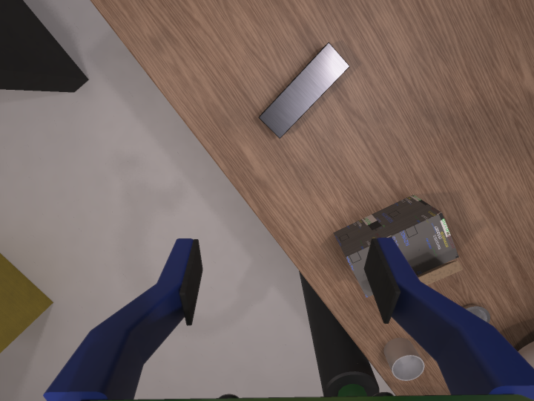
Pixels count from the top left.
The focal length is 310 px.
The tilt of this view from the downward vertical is 18 degrees.
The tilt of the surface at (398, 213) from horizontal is 90 degrees.
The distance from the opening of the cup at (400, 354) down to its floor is 0.028 metres.
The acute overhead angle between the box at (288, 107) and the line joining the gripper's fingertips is 46 degrees.
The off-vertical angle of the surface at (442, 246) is 90 degrees.
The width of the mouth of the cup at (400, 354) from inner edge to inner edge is 0.045 metres.
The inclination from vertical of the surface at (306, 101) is 90 degrees.
